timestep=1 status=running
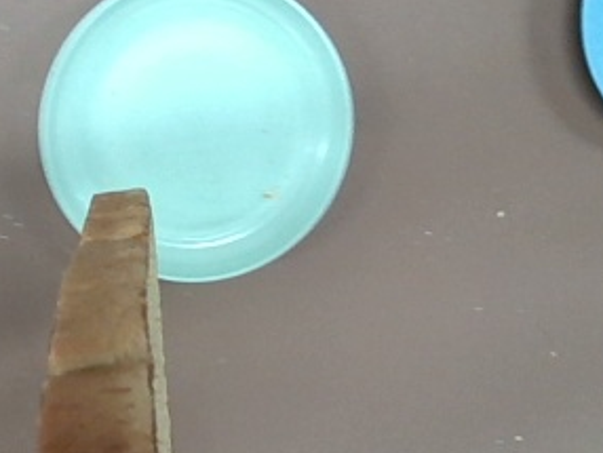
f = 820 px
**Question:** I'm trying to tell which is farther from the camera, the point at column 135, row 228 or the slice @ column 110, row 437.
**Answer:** Seen from the camera, of the point at column 135, row 228 and the slice @ column 110, row 437 the further one is the point at column 135, row 228.

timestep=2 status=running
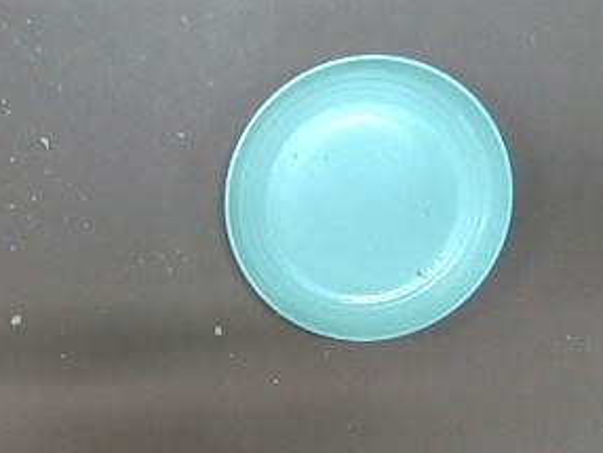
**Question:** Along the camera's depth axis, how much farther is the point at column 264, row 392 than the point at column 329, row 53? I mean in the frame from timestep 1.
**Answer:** Along the optical axis, the point at column 264, row 392 is offset behind the point at column 329, row 53 by 8.4 centimetres.

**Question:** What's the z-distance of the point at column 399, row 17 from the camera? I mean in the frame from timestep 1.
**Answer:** The range from the camera to the point at column 399, row 17 is 55.8 centimetres.

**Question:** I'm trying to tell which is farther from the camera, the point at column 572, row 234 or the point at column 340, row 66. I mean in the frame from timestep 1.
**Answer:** Of the point at column 572, row 234 and the point at column 340, row 66, the one sitting further away is the point at column 572, row 234.

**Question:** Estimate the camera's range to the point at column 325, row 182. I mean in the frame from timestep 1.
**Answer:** The depth of the point at column 325, row 182 is 55.6 centimetres.

